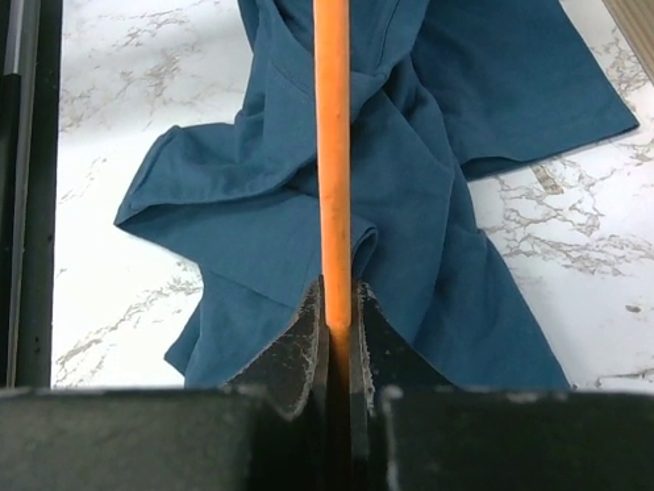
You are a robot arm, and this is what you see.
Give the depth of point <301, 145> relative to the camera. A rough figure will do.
25 cm.
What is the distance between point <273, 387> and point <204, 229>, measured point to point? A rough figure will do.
20 cm.
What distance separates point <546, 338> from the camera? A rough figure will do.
25 cm.
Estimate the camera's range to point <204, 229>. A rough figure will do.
27 cm.
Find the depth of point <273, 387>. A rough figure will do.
8 cm.
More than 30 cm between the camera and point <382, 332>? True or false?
False.
